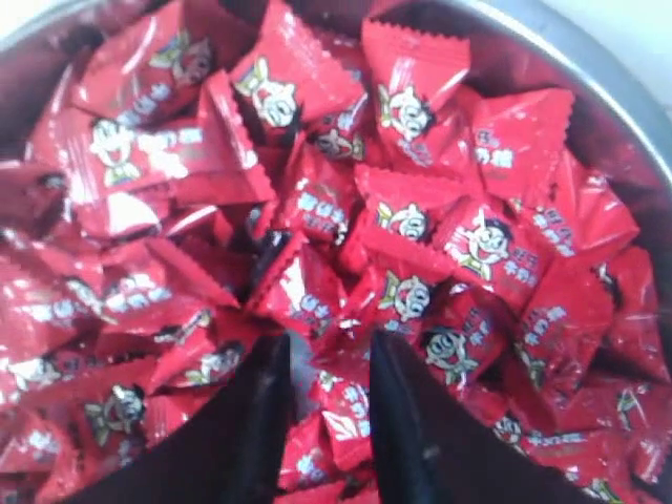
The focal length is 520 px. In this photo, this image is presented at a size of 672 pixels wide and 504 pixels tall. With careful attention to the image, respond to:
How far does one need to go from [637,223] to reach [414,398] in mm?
86

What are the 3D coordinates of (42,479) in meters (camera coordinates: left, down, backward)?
(0.082, 0.070, -0.147)

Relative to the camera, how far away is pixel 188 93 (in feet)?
0.395

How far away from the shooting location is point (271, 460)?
0.291 feet

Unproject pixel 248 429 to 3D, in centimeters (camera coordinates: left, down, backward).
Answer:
(1.2, 2.9, -7.6)

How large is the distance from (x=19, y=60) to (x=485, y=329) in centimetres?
13.4

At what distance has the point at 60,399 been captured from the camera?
13.2 cm

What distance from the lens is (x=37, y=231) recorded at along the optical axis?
4.85 inches

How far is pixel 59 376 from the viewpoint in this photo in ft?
0.469

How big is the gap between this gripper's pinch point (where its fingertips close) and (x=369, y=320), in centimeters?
2.2

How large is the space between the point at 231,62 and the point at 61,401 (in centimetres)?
9.4

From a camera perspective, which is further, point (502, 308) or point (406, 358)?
point (502, 308)

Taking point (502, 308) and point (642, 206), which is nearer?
point (642, 206)

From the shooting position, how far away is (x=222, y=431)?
76 millimetres

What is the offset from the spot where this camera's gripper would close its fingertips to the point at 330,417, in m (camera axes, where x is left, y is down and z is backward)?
(0.001, 0.022, -0.030)

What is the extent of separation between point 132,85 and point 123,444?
9.2 cm

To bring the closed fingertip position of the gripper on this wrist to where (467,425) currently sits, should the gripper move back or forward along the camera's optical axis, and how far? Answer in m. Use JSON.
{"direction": "back", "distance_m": 0.041}

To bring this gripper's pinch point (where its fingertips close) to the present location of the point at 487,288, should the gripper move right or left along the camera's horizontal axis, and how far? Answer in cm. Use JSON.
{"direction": "right", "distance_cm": 4.4}

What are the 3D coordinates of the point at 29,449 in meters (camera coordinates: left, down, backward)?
(0.082, 0.060, -0.141)

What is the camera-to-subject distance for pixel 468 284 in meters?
0.149

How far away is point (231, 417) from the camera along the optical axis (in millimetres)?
79

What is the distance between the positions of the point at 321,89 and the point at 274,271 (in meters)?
0.049

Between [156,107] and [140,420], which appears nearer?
[156,107]

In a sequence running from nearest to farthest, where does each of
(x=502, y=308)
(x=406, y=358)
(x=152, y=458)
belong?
(x=152, y=458)
(x=406, y=358)
(x=502, y=308)

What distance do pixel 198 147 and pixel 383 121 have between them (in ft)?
0.146

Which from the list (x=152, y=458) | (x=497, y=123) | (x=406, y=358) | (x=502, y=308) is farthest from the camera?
(x=502, y=308)

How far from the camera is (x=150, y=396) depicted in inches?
5.53
